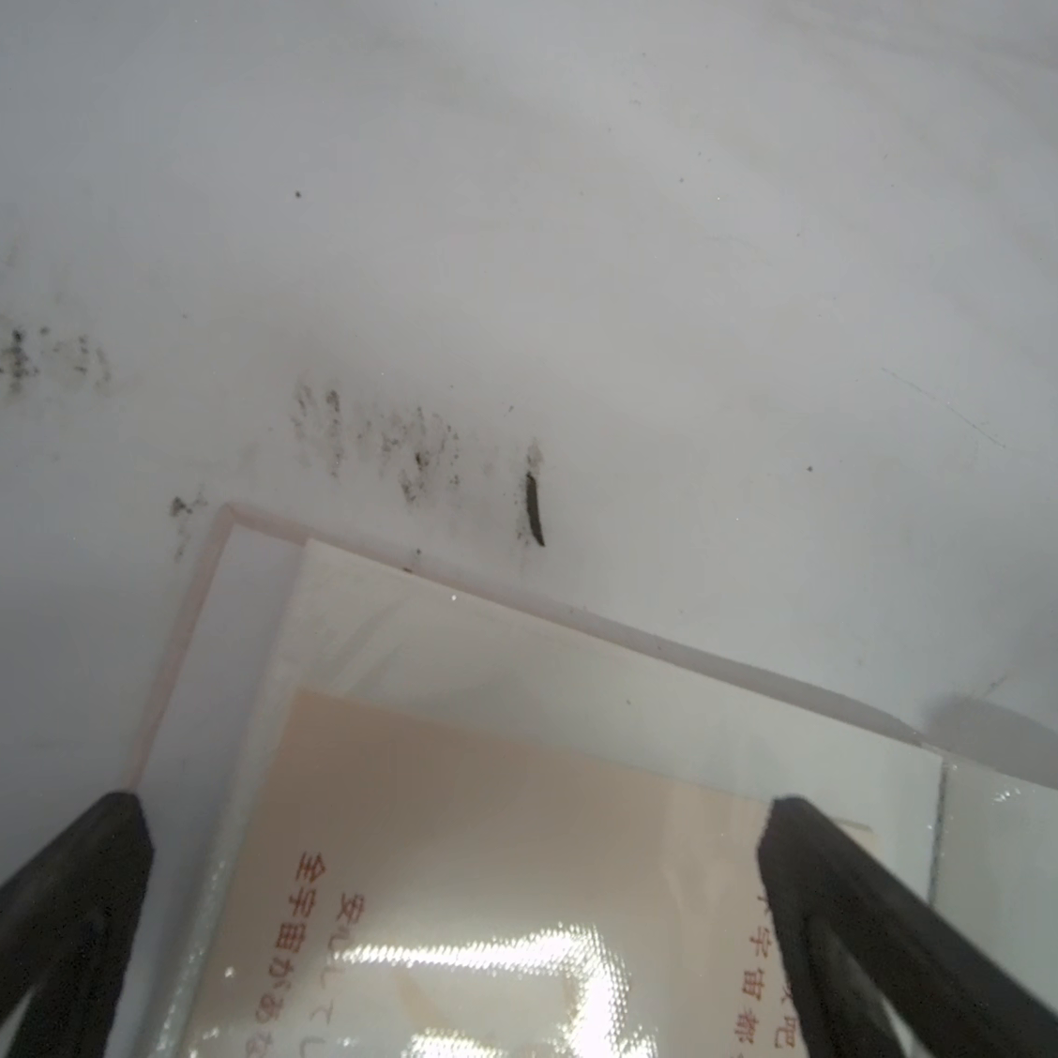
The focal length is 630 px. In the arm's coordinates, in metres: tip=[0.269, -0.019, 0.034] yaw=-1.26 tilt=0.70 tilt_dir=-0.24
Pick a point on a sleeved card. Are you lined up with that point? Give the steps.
Sleeved card: pixel (506, 859)
Going straight down, the gripper lands at: (421, 787)
Offset right in the picture ≈ 0.017 m
Offset up in the picture ≈ -0.015 m
Picture right, in the arm's axes = (cos(yaw), sin(yaw)) = (cos(-1.26), sin(-1.26)) = (0.306, -0.952)
Picture up, in the arm's axes = (-sin(yaw), cos(yaw)) = (0.952, 0.306)
Move = offset right × picture right + offset up × picture up = 0.017 × (0.306, -0.952) + (-0.015) × (0.952, 0.306) = (-0.009, -0.021) m
Goal = tip + move = (0.269, -0.019) + (-0.009, -0.021) = (0.260, -0.040) m
Length of the move = √((-0.009)² + (-0.021)²) = 0.023 m
Lined up (within 0.02 m)? 0.023 ≥ 0.02, so no
